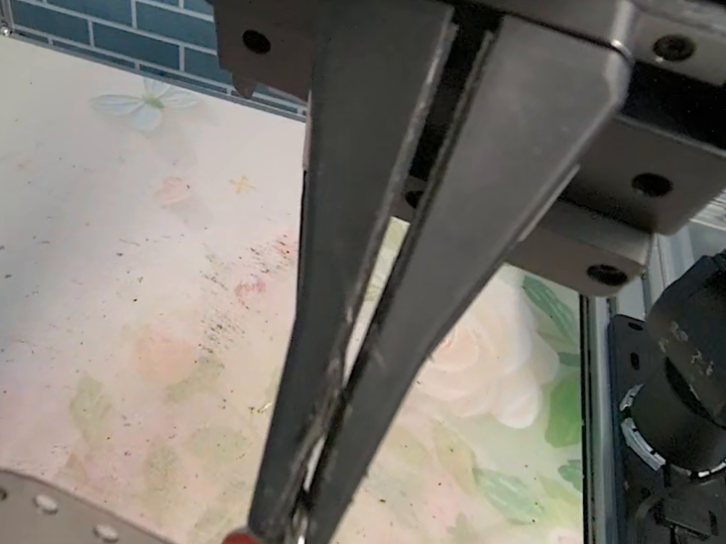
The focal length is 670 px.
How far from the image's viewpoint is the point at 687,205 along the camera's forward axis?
119mm

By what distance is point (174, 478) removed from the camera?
1.437 ft

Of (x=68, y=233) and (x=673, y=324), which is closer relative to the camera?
(x=673, y=324)

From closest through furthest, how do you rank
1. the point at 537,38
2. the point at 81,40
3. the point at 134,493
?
1. the point at 537,38
2. the point at 134,493
3. the point at 81,40

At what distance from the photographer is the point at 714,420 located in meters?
0.450

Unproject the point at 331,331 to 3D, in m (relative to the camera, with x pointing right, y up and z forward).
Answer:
(-0.005, -0.007, 0.091)

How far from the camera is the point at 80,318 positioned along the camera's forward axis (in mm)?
496

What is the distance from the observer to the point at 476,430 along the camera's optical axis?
51.6 cm

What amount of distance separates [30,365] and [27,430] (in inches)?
1.95

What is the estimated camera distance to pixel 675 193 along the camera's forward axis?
11.8cm

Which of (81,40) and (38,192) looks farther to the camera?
(81,40)

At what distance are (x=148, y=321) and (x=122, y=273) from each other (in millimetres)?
52

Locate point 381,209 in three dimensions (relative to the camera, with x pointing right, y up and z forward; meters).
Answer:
(0.002, 0.008, 0.091)

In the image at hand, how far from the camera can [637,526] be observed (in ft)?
1.551

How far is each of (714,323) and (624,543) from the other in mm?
143

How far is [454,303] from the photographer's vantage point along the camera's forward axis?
93mm

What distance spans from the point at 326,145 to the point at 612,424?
496 millimetres

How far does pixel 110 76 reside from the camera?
0.700m

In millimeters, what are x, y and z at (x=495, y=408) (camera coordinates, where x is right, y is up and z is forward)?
(92, -93, 534)

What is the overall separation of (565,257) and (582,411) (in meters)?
0.452

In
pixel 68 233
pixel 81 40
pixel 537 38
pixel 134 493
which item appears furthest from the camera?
pixel 81 40

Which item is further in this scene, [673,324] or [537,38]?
[673,324]

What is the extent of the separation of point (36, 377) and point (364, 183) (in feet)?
1.457
